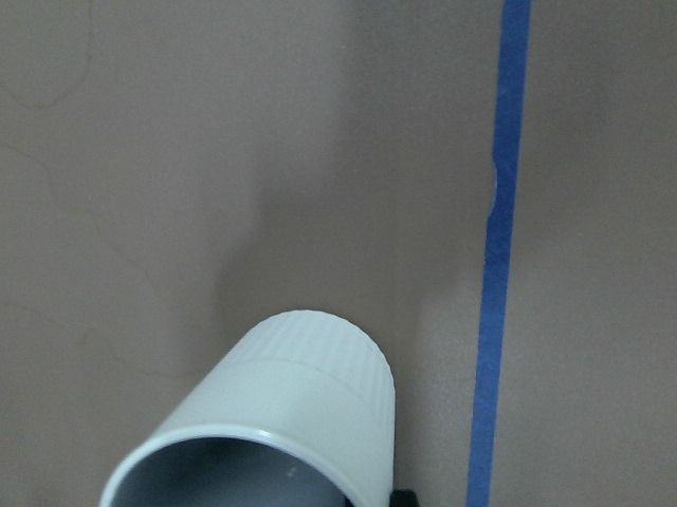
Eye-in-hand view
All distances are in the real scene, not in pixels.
what is distance between the spot at pixel column 352, row 268 and the spot at pixel column 637, row 51
13 centimetres
From where this photo was taken, how far away is the spot at pixel column 352, row 268?
21 centimetres
What's the camera's distance to the spot at pixel column 104, row 134?
21 centimetres
Please determine how far apart the spot at pixel column 122, row 307 and the spot at pixel column 654, row 89 are.
24 centimetres
Find how much deeper the spot at pixel column 122, row 307 is than the spot at pixel column 637, row 51 in this image.
6 centimetres
Find the real distance, not the image one, between the spot at pixel column 637, row 330 and the spot at pixel column 104, row 134.
24 centimetres
How far away from the viewer does the spot at pixel column 654, row 89 sit?
17 centimetres
What depth does the camera see the spot at pixel column 554, row 25 at?
17 centimetres
